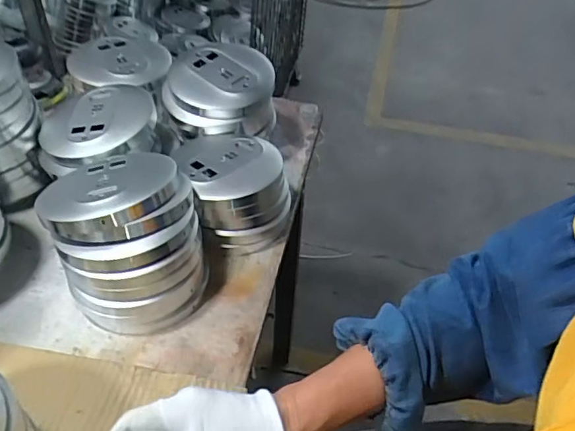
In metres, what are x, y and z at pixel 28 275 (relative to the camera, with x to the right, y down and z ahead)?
(-0.279, 0.065, 0.555)

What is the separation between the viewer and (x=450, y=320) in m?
0.382

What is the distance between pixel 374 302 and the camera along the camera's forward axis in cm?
141.1

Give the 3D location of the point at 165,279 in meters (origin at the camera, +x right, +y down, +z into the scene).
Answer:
(-0.116, 0.062, 0.494)

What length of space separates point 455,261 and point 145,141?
0.394 metres

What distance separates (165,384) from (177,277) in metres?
0.100

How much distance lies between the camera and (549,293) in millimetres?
330

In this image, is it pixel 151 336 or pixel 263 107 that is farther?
pixel 263 107

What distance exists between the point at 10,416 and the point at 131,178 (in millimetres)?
229

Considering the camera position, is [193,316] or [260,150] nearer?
[193,316]

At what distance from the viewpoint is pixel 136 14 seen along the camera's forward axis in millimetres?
1385

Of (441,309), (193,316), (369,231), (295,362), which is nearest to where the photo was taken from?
(441,309)

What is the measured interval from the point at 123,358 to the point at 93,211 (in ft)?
0.481

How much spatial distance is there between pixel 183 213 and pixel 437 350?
0.858 ft

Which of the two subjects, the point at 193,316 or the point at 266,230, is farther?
the point at 266,230

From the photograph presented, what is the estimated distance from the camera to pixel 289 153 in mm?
745

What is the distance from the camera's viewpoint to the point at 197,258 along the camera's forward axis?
0.530 metres

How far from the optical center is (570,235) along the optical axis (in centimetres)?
32.3

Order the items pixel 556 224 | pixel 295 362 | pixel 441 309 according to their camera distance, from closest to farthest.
1. pixel 556 224
2. pixel 441 309
3. pixel 295 362

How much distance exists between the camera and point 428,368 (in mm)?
374

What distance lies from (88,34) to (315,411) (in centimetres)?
129.4

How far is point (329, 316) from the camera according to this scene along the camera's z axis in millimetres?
1364

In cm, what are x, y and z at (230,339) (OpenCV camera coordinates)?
(-5.7, 12.5, 51.8)
